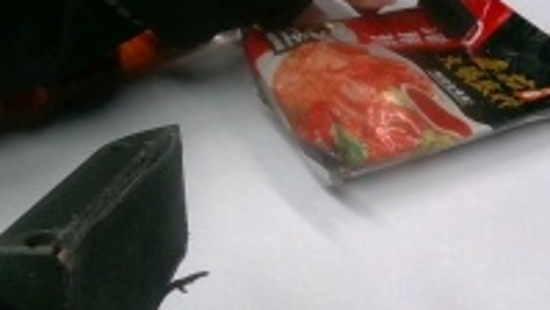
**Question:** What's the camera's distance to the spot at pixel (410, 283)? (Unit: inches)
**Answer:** about 10.9 in

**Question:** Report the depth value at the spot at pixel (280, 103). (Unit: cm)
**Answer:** about 33.6 cm

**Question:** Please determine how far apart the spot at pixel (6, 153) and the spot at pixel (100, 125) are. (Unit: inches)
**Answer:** about 2.2 in

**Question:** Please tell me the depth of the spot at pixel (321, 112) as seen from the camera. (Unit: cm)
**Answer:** about 32.2 cm

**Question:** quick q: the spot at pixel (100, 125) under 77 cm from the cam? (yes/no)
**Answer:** yes

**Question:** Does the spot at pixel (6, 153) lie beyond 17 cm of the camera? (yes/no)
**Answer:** yes

